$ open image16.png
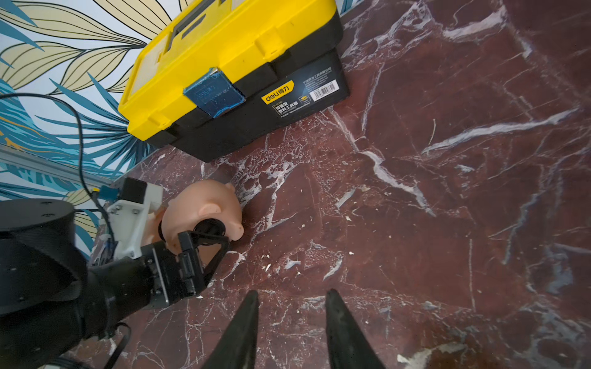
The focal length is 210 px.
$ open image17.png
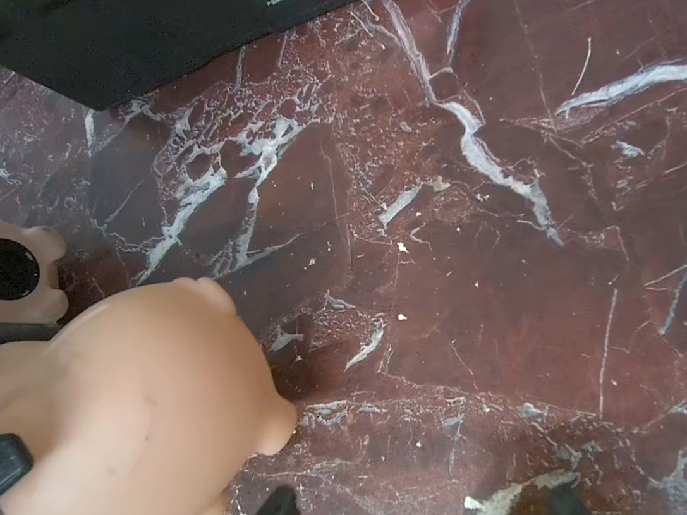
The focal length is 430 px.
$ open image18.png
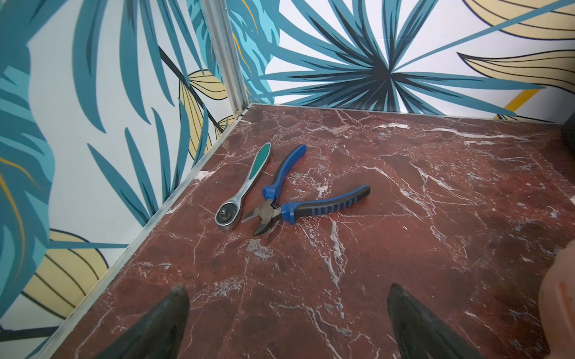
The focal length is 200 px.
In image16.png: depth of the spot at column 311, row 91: 32 cm
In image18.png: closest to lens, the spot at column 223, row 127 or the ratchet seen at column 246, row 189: the ratchet seen at column 246, row 189
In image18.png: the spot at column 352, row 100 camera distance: 41 cm
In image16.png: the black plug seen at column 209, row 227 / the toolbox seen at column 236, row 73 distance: 19 cm
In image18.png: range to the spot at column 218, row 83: 43 cm
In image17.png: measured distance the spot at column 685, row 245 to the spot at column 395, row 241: 16 cm
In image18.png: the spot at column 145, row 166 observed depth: 31 cm
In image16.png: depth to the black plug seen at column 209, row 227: 29 cm
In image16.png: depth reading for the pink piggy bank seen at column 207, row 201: 30 cm
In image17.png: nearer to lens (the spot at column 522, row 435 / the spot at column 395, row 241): the spot at column 522, row 435
